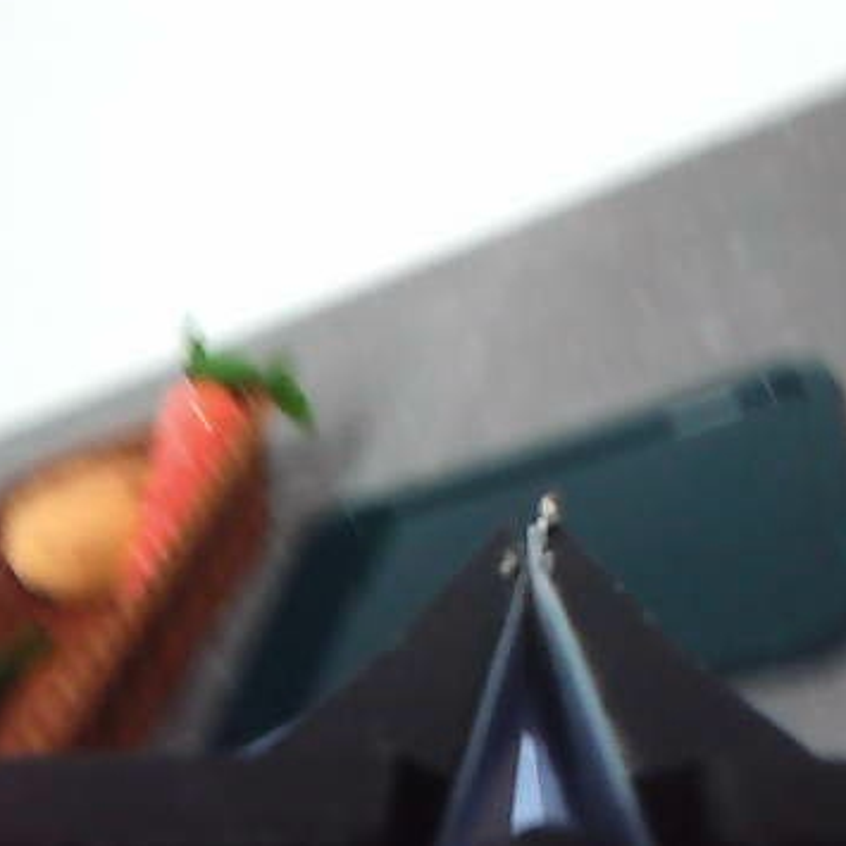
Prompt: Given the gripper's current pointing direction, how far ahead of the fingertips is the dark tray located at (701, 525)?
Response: I'd say 9.7 in.

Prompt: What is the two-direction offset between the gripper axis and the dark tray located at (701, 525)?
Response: The gripper should go 2.5 in to the right and 5.5 in down.

